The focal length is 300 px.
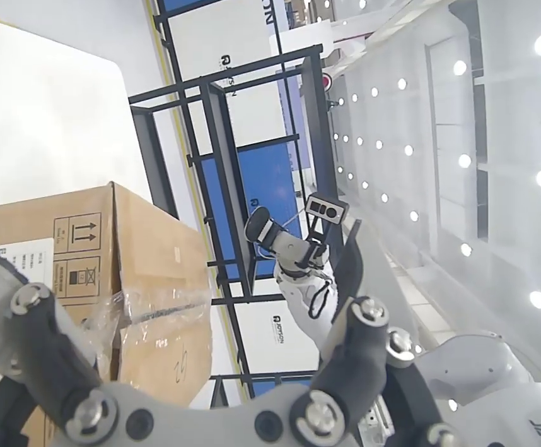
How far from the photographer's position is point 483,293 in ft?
15.871

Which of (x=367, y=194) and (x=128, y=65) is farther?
(x=367, y=194)

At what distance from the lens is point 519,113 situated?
387.5 cm

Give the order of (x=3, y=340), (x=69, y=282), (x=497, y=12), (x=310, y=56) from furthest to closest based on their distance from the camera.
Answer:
(x=497, y=12), (x=310, y=56), (x=69, y=282), (x=3, y=340)

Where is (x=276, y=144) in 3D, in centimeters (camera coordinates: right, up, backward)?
(6.0, 79.7, -309.0)

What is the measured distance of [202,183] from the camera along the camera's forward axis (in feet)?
10.246

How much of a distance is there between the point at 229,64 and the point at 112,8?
3.886 ft

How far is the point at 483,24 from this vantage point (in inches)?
153.37

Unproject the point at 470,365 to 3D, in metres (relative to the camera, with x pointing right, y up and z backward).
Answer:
(0.317, -0.226, -0.541)

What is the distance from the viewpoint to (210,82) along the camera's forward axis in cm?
89.3

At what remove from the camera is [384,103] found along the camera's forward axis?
4.940 meters

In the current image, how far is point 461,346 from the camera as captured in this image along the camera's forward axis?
21.97 inches

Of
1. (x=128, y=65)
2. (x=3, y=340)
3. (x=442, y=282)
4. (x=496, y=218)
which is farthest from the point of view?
(x=442, y=282)

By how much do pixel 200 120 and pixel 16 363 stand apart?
125.50 inches

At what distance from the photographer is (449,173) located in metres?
4.867

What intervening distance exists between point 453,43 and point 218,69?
132.33 inches

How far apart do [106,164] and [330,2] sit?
521.2 cm

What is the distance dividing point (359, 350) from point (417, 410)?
0.020 metres

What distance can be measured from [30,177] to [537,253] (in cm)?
512.7

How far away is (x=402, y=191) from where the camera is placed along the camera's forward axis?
17.384 ft

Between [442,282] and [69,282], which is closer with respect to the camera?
[69,282]

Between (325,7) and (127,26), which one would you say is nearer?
(127,26)

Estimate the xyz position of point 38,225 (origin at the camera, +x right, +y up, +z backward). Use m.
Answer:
(-0.200, -0.003, -0.226)
